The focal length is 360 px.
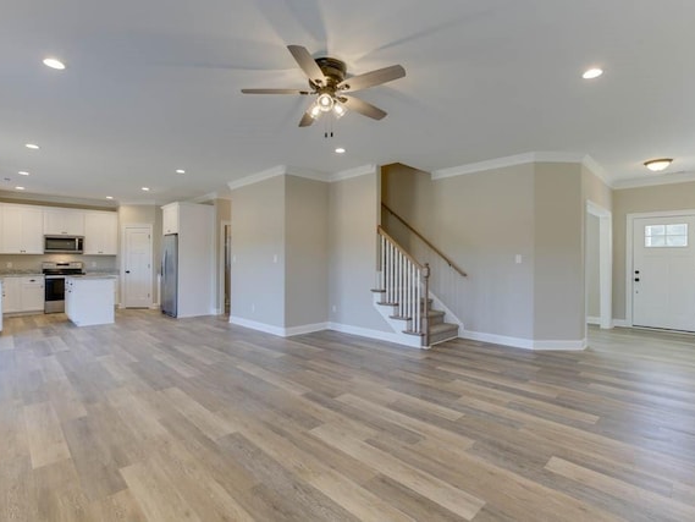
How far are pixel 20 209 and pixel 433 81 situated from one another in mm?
9201

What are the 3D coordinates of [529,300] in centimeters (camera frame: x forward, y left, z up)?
(509, -252, -54)

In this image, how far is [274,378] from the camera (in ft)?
12.3

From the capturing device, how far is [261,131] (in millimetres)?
4080

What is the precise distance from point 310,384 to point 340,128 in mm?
2758

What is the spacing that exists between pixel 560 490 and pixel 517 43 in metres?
2.72

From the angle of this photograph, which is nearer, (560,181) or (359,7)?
(359,7)

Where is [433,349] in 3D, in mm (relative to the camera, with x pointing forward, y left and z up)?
(5023, -1172, -1209)

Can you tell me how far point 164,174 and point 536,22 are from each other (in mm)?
5854

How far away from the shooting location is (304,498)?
191cm

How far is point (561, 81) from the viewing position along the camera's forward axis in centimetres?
295

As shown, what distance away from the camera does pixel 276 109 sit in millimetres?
3472

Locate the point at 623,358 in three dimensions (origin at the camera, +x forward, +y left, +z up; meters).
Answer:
(4.58, -3.42, -1.21)

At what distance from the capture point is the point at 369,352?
481 cm

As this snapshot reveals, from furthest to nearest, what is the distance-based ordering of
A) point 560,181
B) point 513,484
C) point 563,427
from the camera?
point 560,181
point 563,427
point 513,484

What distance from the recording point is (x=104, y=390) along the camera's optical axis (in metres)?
3.36

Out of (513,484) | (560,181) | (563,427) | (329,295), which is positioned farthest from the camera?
(329,295)

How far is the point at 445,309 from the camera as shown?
5989mm

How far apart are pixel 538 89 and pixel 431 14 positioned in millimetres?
1461

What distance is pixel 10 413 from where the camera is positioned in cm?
283

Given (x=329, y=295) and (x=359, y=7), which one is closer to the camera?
(x=359, y=7)

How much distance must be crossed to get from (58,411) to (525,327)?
17.5ft
